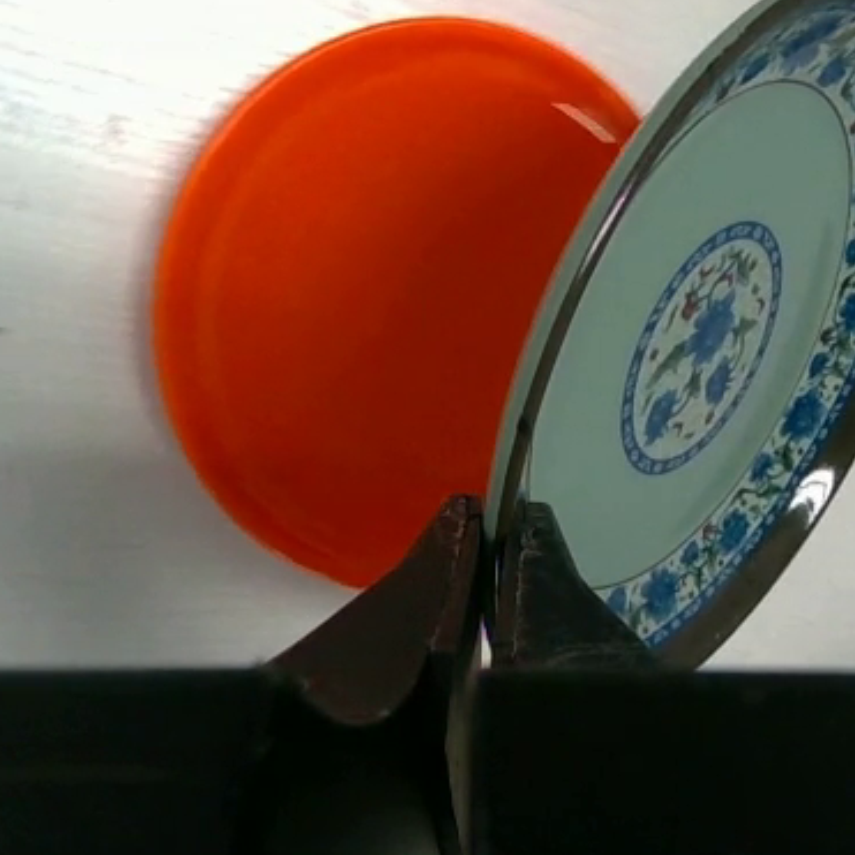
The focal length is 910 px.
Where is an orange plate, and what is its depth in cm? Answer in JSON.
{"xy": [374, 220], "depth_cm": 22.7}
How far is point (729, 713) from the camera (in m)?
0.033
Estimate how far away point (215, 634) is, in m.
0.245
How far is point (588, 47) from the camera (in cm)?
25.0
